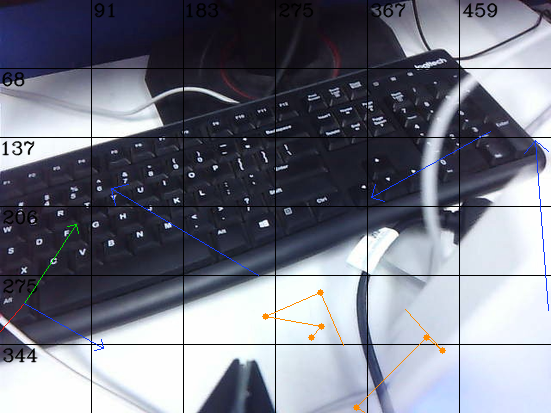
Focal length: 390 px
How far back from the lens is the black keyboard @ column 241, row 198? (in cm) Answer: Estimated at 27.5 centimetres.
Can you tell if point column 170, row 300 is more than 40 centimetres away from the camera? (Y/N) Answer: N
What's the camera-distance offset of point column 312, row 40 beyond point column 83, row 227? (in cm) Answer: Roughly 10.2 centimetres.
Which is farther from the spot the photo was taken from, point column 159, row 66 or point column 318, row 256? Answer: Point column 159, row 66 is further.
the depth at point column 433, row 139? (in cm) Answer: About 28.9 centimetres from the camera.
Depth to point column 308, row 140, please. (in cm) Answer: 30.2 centimetres.
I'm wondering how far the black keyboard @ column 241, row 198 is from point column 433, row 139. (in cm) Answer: They're about 14.8 centimetres apart.
